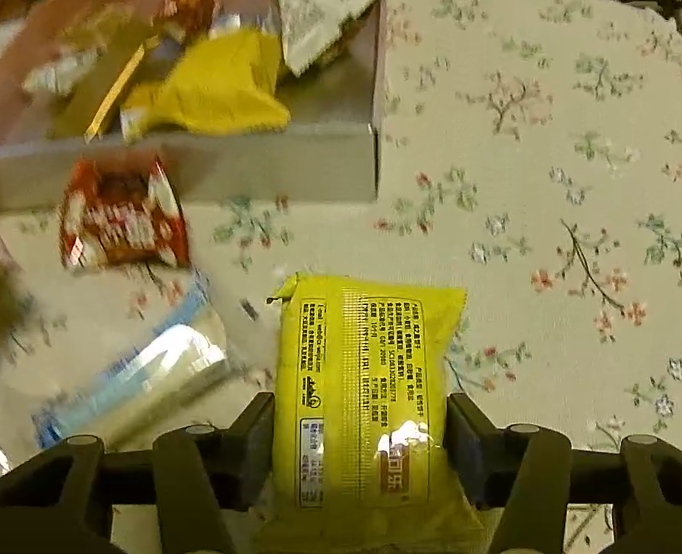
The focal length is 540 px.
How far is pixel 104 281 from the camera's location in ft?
0.796

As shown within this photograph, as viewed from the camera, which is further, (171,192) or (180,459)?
(171,192)

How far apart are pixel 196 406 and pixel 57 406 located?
0.067 m

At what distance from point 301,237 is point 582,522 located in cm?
17.0

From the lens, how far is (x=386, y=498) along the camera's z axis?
123 millimetres

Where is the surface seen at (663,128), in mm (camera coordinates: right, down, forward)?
(190, -89, 271)

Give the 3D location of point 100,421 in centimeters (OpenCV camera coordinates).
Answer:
(-8.9, 5.3, 18.1)

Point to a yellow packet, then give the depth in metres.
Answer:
[366,405], 0.134 metres

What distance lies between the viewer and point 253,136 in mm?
221

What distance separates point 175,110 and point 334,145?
0.072 metres

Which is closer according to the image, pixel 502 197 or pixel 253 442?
pixel 253 442

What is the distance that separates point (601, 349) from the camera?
0.677ft

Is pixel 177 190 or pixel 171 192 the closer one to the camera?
pixel 171 192

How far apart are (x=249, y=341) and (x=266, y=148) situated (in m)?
0.082

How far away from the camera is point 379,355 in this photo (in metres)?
0.140

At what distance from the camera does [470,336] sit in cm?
21.5

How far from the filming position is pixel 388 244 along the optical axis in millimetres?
242

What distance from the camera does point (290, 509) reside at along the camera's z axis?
12.4 cm
